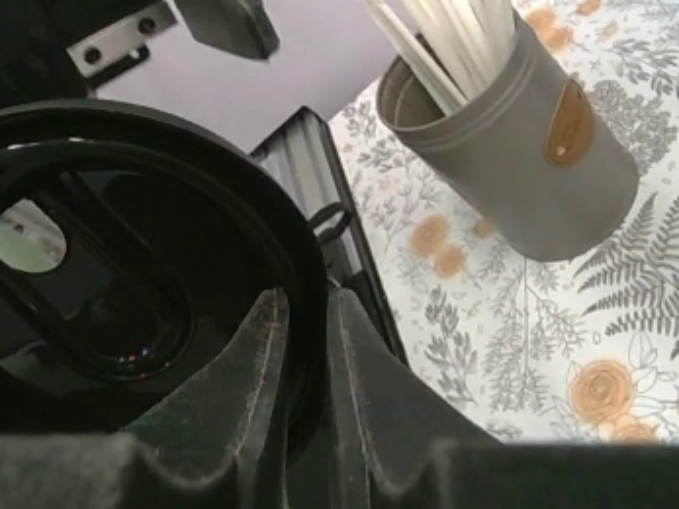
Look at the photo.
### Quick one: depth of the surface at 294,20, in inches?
~31.8 inches

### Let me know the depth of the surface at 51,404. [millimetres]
~151 millimetres

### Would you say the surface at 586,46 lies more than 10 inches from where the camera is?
Yep

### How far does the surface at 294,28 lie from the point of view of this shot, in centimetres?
~81.4 centimetres

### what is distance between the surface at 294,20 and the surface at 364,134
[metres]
~0.148 metres

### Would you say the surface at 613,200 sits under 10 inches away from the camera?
Nope

